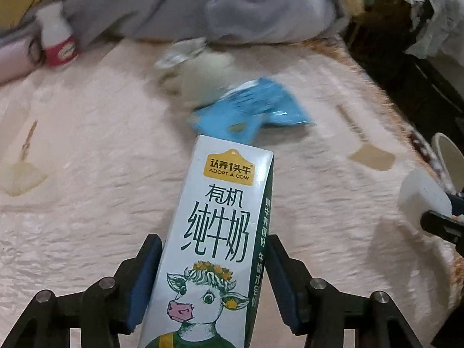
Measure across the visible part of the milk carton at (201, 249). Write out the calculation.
Physical size ≈ 4.5 cm
Endpoints: (166, 241), (263, 264)
Size in the image = sqrt((263 - 166)^2 + (264 - 241)^2) = 100 px
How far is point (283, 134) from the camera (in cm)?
22.0
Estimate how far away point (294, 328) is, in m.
0.062
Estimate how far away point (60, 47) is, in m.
0.232
